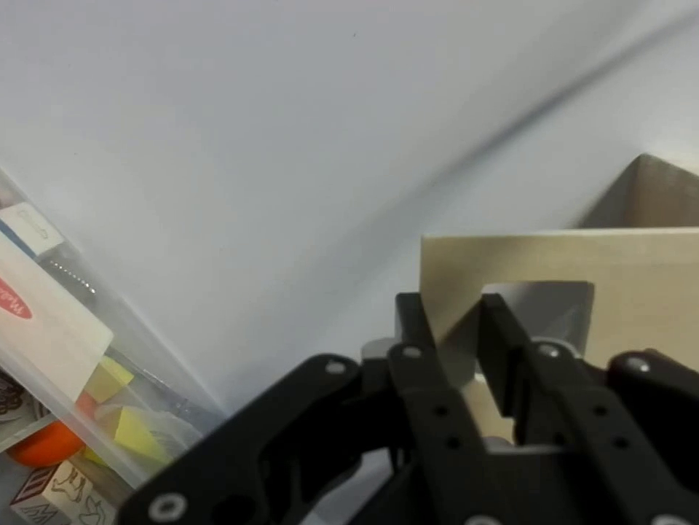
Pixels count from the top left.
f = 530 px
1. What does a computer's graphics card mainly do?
Renders images for display
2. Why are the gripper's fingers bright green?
The gripper's fingers are black, not green.
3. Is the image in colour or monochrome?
Colour
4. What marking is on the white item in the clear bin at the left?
A red oval with white lettering
5. Can you tell if pixel (376, 95) is more than 53 cm away from the camera? Reply YES or NO.
NO.
